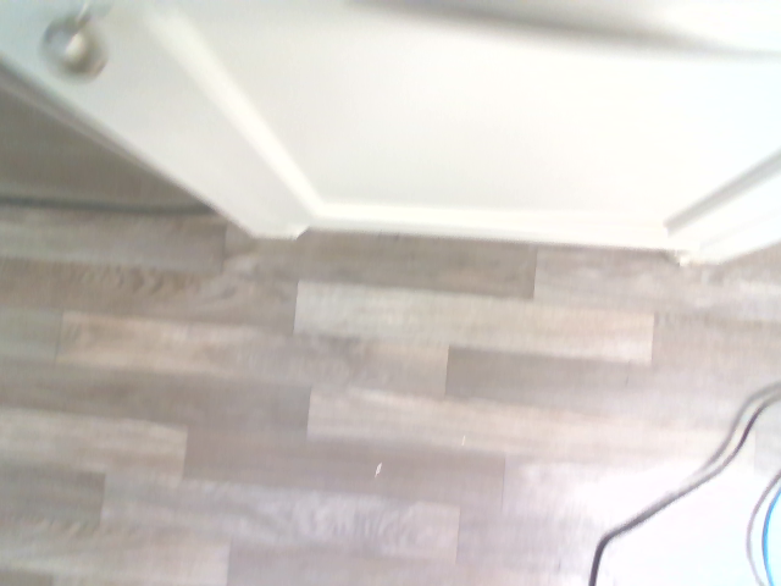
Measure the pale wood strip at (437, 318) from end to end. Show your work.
Actual size ~ 44.4 cm
Opposite edges: (296, 305), (652, 338)
Size in the image = sqrt((652 - 296)**2 + (338 - 305)**2) = 358 px
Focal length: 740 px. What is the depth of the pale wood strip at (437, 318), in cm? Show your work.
Distance from the camera = focal length * actual size / size in the image = 740 * 44.4 / 358 = 91.8 cm
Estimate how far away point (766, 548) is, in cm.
89.2
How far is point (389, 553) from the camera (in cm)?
91.4
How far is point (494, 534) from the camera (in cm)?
90.8
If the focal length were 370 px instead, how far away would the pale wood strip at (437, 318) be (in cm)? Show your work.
Distance from the camera = focal length * actual size / size in the image = 370 * 44.4 / 358 = 45.9 cm
